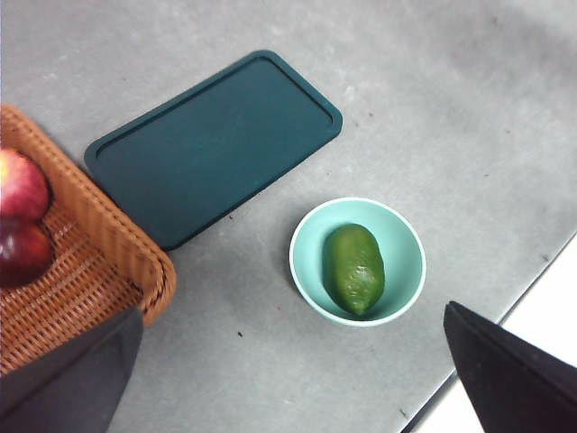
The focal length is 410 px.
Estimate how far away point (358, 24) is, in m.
0.574
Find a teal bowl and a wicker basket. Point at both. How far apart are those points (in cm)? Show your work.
Teal bowl: pixel (399, 243), depth ≈ 38.7 cm
Wicker basket: pixel (109, 268), depth ≈ 39.4 cm
Gap in the image plane ≈ 27.8 cm
Depth gap = 39.4 − 38.7 = 0.7 cm
Distance = √(gap in the image plane² + depth gap²) = √(27.8² + 0.7²) = 27.8 cm
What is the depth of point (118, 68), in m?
0.525
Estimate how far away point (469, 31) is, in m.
0.575
